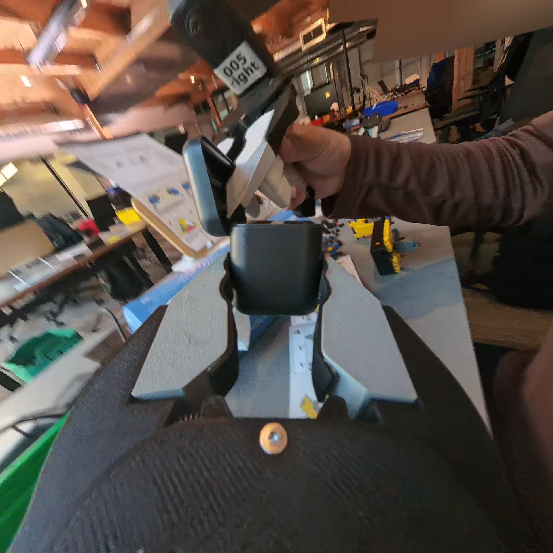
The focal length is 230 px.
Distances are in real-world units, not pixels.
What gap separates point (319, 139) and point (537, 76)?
161.0 centimetres

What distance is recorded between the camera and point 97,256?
1560 mm

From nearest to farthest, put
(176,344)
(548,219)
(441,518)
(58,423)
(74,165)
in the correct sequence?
(441,518) < (176,344) < (58,423) < (74,165) < (548,219)

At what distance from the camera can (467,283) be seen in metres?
1.17

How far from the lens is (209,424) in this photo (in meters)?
0.05

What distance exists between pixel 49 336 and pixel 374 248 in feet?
7.86

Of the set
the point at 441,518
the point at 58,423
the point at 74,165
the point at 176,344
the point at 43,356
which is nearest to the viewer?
the point at 441,518

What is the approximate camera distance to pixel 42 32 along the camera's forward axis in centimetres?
319.4

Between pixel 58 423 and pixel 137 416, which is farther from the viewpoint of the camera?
pixel 58 423

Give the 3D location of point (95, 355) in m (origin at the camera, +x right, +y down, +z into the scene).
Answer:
(-0.388, 0.169, 0.497)

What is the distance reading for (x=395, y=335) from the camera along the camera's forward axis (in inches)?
3.11

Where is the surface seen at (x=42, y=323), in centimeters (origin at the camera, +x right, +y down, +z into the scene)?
(-265.1, 53.7, 262.8)

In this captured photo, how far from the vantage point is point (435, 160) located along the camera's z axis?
0.28 metres

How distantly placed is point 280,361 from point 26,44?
662.4 centimetres

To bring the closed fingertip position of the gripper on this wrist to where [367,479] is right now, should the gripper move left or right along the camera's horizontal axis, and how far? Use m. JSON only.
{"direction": "right", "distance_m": 0.018}

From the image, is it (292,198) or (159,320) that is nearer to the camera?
(159,320)

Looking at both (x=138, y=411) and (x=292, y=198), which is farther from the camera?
(x=292, y=198)

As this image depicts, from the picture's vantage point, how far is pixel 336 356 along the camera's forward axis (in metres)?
0.07

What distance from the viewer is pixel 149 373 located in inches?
2.63

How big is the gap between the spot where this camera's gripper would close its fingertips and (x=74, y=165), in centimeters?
76.3

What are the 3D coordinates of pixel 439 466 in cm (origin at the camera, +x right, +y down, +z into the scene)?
(3.3, 3.9, 4.8)

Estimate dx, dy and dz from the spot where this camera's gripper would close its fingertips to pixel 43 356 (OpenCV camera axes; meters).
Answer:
(-1.382, 0.487, 1.224)

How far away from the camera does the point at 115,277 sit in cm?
215.0

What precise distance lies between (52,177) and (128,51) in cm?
284.2

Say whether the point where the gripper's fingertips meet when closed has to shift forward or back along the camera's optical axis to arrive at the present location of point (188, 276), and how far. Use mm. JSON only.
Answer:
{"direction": "forward", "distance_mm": 148}

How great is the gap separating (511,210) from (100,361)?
0.73 meters

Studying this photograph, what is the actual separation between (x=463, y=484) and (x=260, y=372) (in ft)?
0.99
